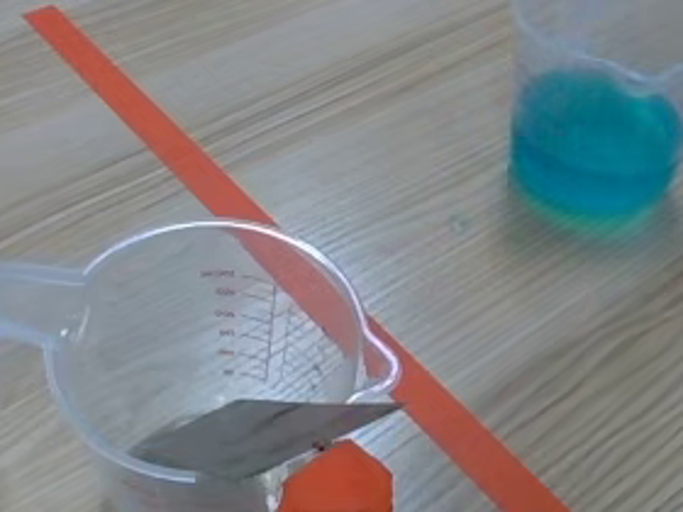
The image puts the spatula @ column 262, row 440 at a depth of two hundred fifty-five millimetres.
The image puts the point at column 32, row 249 at a depth of four hundred seven millimetres.
The image puts the point at column 515, row 371 at a depth of three hundred eighty-three millimetres.
The image puts the point at column 513, row 459 at a depth of three hundred fifty-five millimetres.
The image puts the point at column 79, row 337 at a depth of two hundred ninety millimetres.
The image puts the point at column 237, row 120 at a depth of four hundred seventy-six millimetres.
The vector from the point at column 515, row 371 to the point at column 79, row 337 has a length of one hundred seventy-seven millimetres.
From the lens, the point at column 447, row 318 is about three hundred ninety-nine millimetres away.
